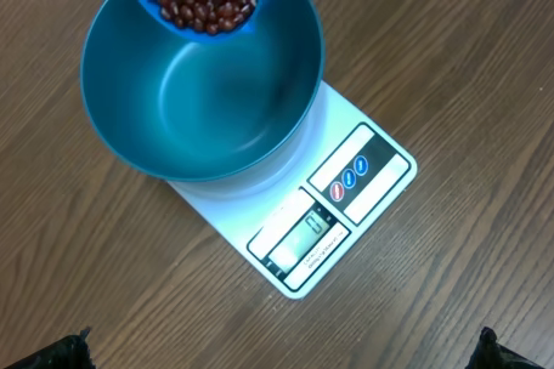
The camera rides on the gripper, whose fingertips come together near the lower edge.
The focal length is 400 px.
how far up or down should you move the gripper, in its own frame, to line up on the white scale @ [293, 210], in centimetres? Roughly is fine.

6 down

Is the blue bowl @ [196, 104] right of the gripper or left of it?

left

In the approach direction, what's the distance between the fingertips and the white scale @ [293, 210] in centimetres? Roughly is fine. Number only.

22

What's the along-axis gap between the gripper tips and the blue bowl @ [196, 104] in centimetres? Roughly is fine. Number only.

27

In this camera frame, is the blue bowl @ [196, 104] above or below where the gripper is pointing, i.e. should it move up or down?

up

